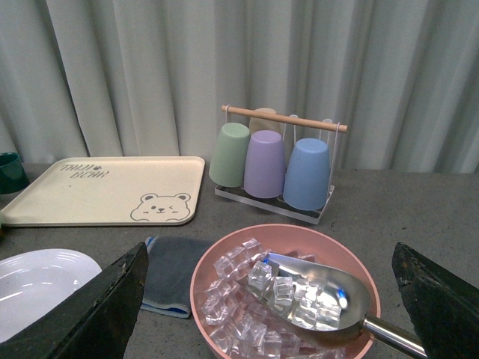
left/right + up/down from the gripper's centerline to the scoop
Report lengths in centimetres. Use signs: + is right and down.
(10.7, 18.2)
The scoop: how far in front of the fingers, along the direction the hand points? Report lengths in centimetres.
13.2
